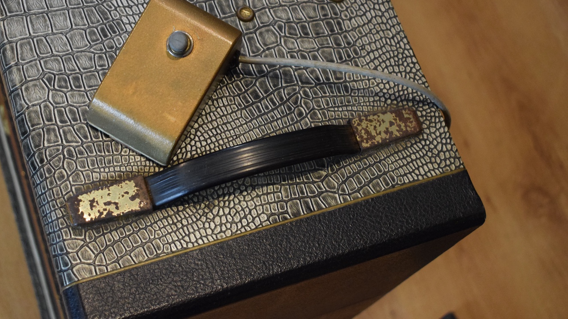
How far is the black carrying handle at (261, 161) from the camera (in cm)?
53.3
